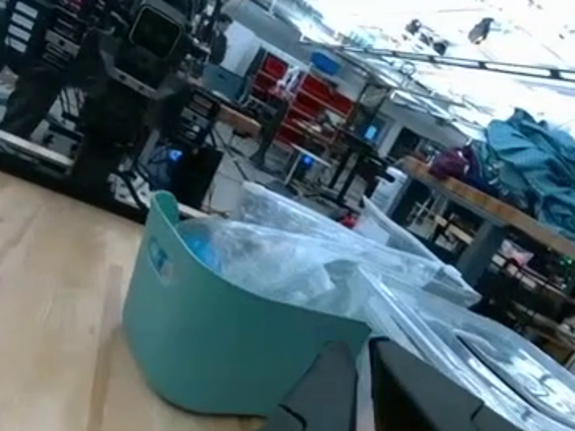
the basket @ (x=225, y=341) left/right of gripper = left
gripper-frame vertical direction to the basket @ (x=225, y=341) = down
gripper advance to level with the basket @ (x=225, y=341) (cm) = 24
